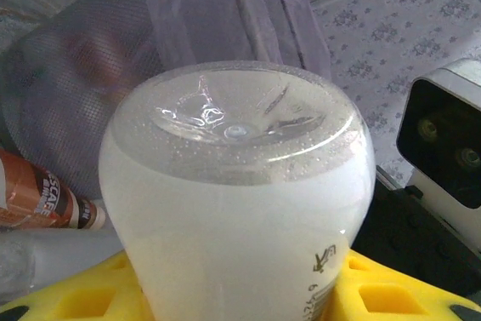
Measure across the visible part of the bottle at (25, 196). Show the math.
Actual size ≈ 5.4 cm
Endpoints: (17, 227), (35, 166)
Size in the image = √((35 − 17)² + (227 − 166)²) = 64 px
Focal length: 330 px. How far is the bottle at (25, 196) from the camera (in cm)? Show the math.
Depth = focal length × actual size ÷ size in the image = 330 × 5.4 ÷ 64 = 27.8 cm
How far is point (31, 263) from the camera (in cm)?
27.1
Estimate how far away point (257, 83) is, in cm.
8.5
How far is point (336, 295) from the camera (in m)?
0.07
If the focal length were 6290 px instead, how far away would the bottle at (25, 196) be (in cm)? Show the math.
Depth = focal length × actual size ÷ size in the image = 6290 × 5.4 ÷ 64 = 530.7 cm
